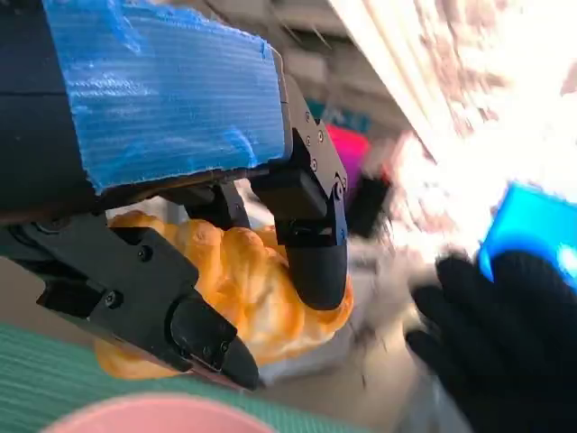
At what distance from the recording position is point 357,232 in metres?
1.923

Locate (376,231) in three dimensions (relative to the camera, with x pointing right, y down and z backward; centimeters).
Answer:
(48.0, 6.7, -191.0)

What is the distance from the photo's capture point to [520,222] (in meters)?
1.097

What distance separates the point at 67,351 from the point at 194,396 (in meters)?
0.149

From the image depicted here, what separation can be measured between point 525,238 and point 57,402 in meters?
1.229

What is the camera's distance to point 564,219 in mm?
1070

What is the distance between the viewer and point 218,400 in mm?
410

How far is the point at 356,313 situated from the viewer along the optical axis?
6.554 feet

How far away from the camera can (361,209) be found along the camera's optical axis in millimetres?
1929

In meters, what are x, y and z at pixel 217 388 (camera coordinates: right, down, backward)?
(-0.085, 0.206, -0.428)

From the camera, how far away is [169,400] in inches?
9.96

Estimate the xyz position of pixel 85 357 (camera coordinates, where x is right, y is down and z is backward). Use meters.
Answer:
(-0.226, 0.155, -0.391)

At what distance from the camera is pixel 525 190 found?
110.0 centimetres

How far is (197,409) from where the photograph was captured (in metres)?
0.258

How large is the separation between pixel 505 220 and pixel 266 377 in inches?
44.83
